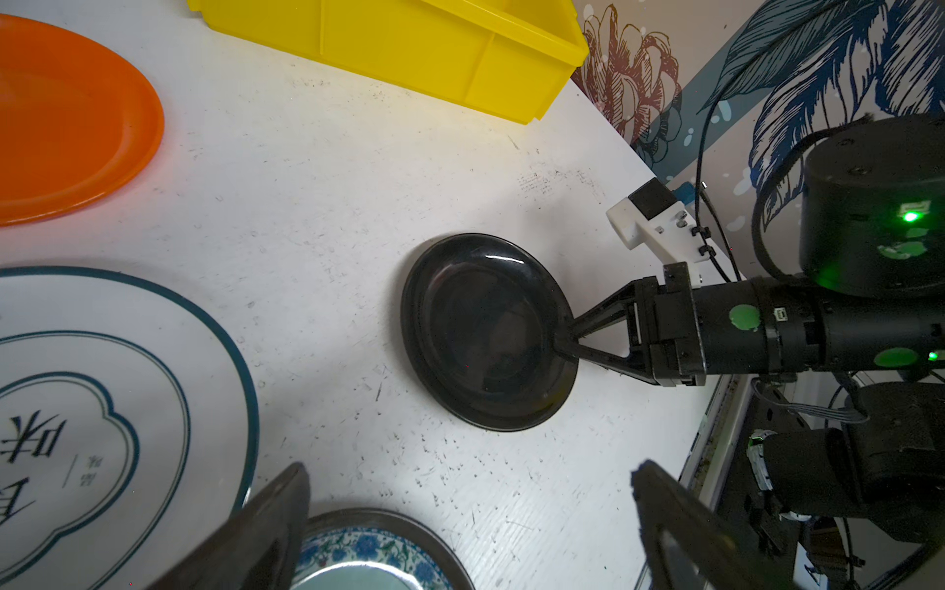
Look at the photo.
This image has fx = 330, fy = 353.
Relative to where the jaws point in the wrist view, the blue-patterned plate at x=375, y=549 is 109 millimetres down.
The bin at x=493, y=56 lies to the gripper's right.
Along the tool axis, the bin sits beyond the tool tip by 332 millimetres.
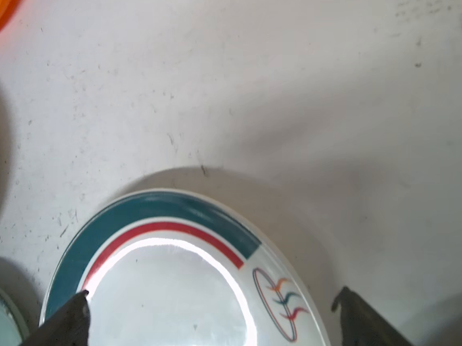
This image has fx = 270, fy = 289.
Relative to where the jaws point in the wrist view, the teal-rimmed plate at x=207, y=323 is 65 millimetres down.
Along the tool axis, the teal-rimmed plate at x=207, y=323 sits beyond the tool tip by 37 millimetres.
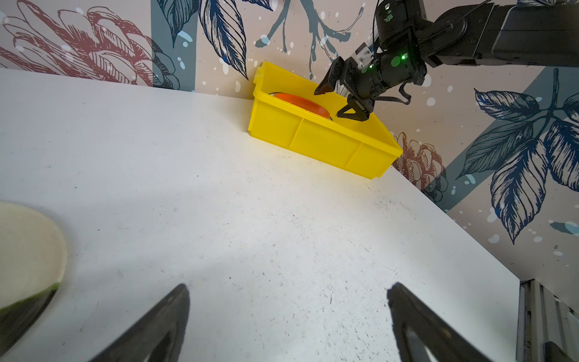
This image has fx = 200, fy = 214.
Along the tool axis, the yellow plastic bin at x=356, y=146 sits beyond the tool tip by 380 millimetres.
